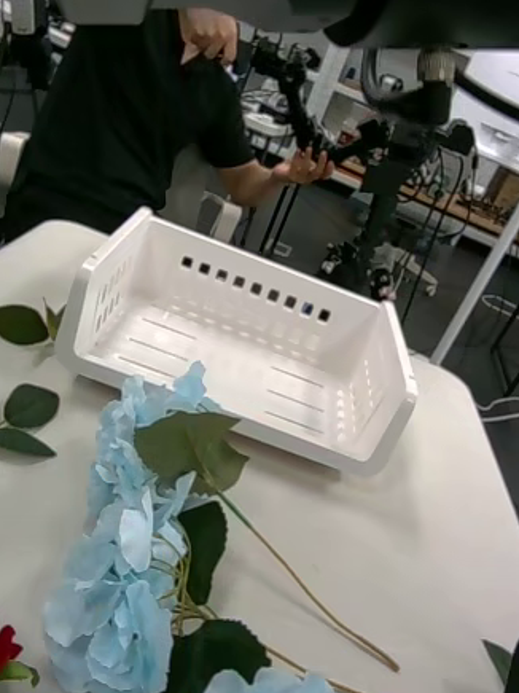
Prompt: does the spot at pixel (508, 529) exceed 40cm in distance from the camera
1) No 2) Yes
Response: 2

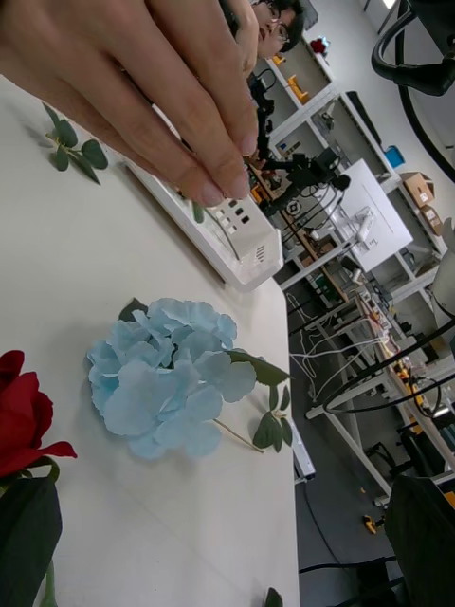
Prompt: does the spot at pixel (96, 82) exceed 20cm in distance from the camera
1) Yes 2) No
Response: 2

